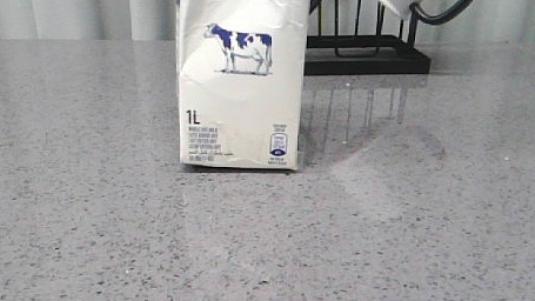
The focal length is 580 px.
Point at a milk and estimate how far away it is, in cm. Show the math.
Pixel: (242, 17)
Endpoints: (178, 67), (303, 69)
Span in the image = √((303 − 178)² + (69 − 67)²) = 125 px
Real span ≈ 7.2 cm
Depth = focal length × real span / span in the image = 580 × 7.2 / 125 = 33.4 cm
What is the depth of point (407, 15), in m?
0.550
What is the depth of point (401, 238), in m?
0.292
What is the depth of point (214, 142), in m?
0.351
